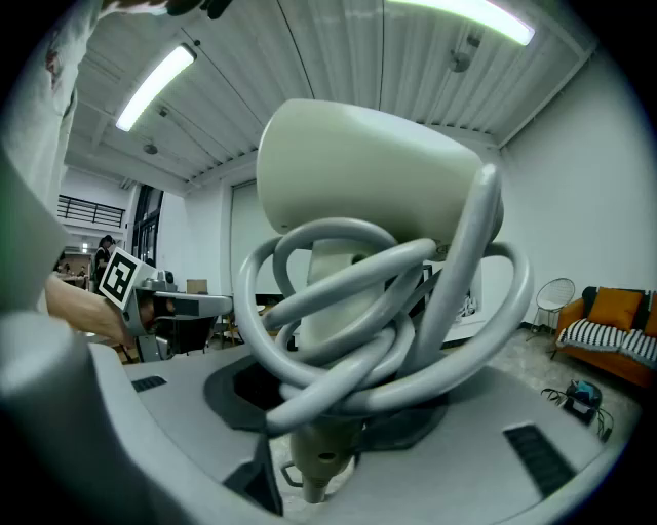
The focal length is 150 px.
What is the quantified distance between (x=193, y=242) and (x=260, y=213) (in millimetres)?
1343

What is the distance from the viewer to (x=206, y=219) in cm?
215.0

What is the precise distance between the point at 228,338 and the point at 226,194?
2.224 m

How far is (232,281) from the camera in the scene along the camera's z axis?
2.237m

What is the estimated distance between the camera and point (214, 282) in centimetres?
207.0

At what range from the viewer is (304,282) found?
2.012 m

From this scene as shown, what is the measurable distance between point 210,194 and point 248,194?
2.321ft

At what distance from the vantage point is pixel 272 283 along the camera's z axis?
209.5 cm

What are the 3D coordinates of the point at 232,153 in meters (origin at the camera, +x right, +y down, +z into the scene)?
(-1.410, -1.602, 1.897)

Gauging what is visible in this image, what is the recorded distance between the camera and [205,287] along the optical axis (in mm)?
2087

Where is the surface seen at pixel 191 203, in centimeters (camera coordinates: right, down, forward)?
(-247.0, -101.5, 226.4)

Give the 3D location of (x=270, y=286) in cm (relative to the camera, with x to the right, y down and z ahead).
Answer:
(-77.0, 39.7, 210.2)

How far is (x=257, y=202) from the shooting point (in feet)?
7.238

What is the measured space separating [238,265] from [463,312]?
310.1 centimetres

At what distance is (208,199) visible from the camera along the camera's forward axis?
7.116 feet

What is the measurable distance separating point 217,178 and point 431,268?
330.2 cm

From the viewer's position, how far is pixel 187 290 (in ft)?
7.124
